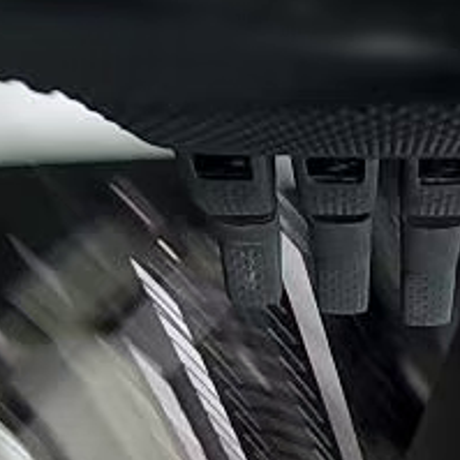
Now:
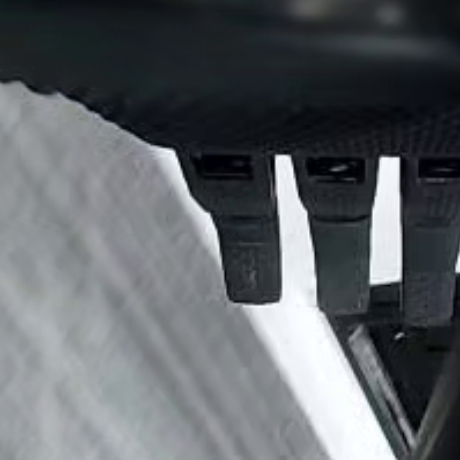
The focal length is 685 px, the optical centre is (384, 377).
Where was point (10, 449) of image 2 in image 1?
out of view
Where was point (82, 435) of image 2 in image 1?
out of view
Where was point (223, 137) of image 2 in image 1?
on the gripper
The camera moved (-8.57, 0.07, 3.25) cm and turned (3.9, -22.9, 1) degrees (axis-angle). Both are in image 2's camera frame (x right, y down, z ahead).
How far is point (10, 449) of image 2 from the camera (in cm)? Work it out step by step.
Same point in image 1: out of view, so can't triangulate
Depth: about 59.1 cm
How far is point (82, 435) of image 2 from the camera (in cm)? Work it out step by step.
Same point in image 1: out of view, so can't triangulate
Depth: about 62.7 cm
